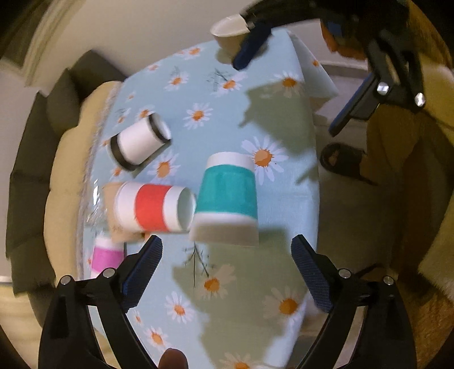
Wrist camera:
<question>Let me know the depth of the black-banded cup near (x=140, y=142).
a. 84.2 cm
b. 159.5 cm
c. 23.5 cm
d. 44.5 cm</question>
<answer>c</answer>
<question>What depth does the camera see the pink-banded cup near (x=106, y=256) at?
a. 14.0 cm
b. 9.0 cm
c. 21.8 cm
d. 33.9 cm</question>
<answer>c</answer>
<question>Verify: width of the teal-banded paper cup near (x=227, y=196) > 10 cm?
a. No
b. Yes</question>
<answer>a</answer>
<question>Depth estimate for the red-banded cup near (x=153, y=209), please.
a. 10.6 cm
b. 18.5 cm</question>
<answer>b</answer>
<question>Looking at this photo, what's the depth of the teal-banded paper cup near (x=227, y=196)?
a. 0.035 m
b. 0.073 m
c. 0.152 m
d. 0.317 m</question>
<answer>c</answer>
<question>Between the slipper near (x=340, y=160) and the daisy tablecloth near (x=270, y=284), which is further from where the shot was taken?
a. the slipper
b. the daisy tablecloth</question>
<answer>a</answer>
